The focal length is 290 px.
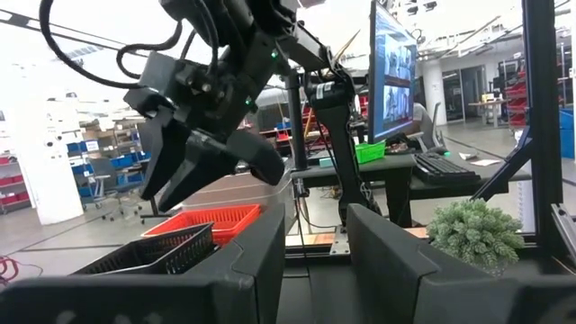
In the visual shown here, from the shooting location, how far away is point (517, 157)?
22.16 inches

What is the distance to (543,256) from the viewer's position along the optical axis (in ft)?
1.821

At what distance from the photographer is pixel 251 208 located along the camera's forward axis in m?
0.488

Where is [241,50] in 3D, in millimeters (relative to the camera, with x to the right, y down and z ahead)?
(-49, -115, 294)

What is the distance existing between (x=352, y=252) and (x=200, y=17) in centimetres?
24.4

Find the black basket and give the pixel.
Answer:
(154, 256)

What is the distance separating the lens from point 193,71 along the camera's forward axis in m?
0.238

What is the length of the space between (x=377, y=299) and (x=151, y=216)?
4.379 m

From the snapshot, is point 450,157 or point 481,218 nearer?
point 481,218

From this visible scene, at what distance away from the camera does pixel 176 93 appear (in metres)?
0.251

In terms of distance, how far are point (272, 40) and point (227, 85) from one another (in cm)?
8.0

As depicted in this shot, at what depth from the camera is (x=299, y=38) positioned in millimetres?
397

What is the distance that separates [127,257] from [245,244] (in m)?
0.413

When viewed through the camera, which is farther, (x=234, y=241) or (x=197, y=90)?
(x=197, y=90)

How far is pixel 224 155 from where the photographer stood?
278mm

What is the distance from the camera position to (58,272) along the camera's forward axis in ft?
9.445

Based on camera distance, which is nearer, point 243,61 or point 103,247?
point 243,61

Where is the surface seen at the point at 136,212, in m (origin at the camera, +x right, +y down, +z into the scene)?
(-2.320, 0.724, 4.360)
